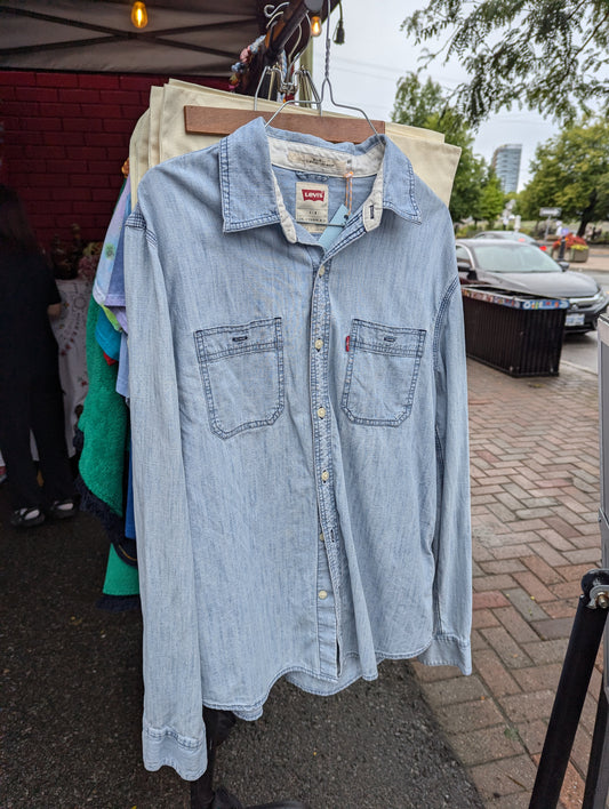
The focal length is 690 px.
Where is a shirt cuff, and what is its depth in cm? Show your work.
Position in the image: (174, 752)
Opposite edges: (142, 739), (206, 765)
Span in pixels = √((206 - 142)² + (765 - 739)²) = 69 px
Real span ≈ 8.7 cm
Distance = focal length × real span / span in pixels = 690 × 8.7 / 69 = 87.0 cm
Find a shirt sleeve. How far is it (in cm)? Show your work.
Position in the image: (161, 519)
Opposite edges: (138, 208), (189, 779)
Span in pixels = √((189 - 138)² + (779 - 208)²) = 573 px
Real span ≈ 69.8 cm
Distance = focal length × real span / span in pixels = 690 × 69.8 / 573 = 84.1 cm
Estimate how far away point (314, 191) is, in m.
0.94
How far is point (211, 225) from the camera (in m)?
0.85
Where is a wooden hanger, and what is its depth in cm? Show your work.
Position in the image: (282, 121)
Opposite edges: (184, 117), (383, 130)
Span in pixels = √((383 - 184)² + (130 - 117)²) = 199 px
Real span ≈ 26.8 cm
Distance = focal length × real span / span in pixels = 690 × 26.8 / 199 = 92.9 cm
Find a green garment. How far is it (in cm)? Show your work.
Position in the image: (102, 426)
Opposite edges: (93, 298), (115, 513)
Span in pixels = √((115 - 93)² + (513 - 298)²) = 216 px
Real span ≈ 30.3 cm
Distance = focal length × real span / span in pixels = 690 × 30.3 / 216 = 96.8 cm
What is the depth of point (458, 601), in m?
1.03
